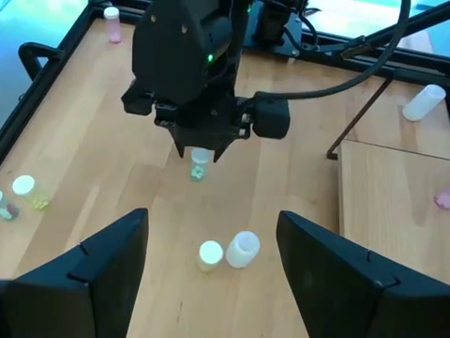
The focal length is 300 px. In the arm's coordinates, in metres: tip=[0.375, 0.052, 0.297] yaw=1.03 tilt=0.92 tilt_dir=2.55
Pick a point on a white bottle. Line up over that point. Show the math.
White bottle: at (245, 245)
Where the gripper would land: (180, 323)
Error right in the image ≈ 0.072 m
Error up in the image ≈ 0.076 m
Image right, in the arm's axes = (cos(yaw), sin(yaw)) = (cos(1.03), sin(1.03)) = (0.515, 0.857)
Image up, in the arm's axes = (-sin(yaw), cos(yaw)) = (-0.857, 0.515)
Move = error right × image right + error up × image up = 0.072 × (0.515, 0.857) + 0.076 × (-0.857, 0.515) = (-0.028, 0.101) m
New position = tip + move = (0.375, 0.052) + (-0.028, 0.101) = (0.347, 0.153) m
Length of the move = √((-0.028)² + 0.101²) = 0.105 m
Lined up before the move (within 0.02 m)? 0.105 ≥ 0.02, so no
